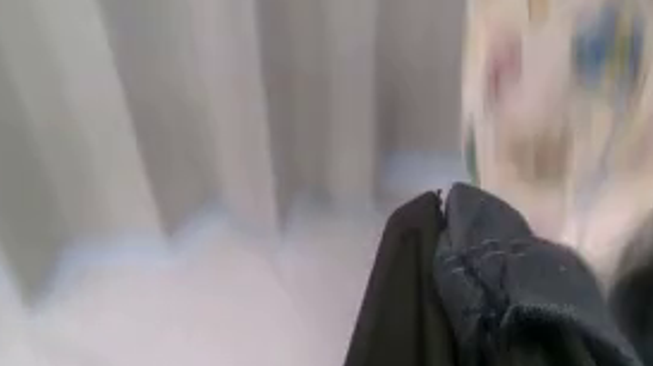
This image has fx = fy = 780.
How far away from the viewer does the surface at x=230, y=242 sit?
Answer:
1403 mm
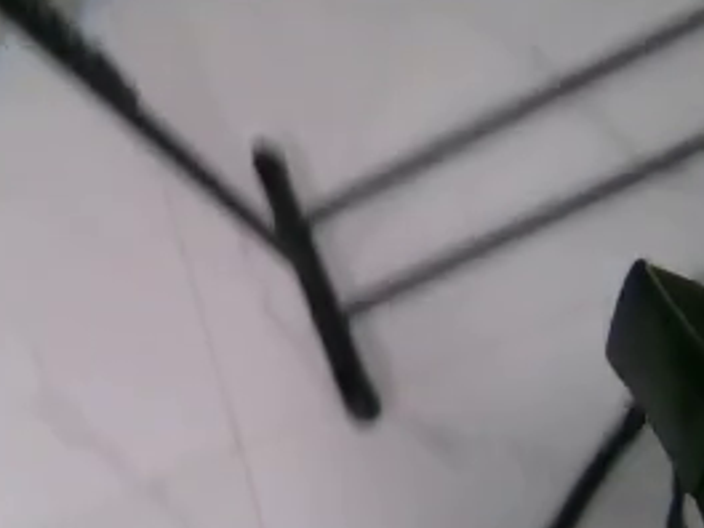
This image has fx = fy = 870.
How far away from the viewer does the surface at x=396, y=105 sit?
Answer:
1194 mm
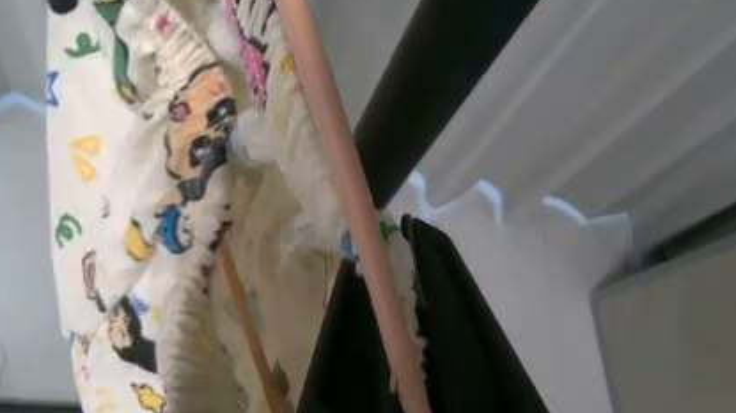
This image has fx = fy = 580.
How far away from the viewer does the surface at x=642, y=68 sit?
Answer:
1051 mm
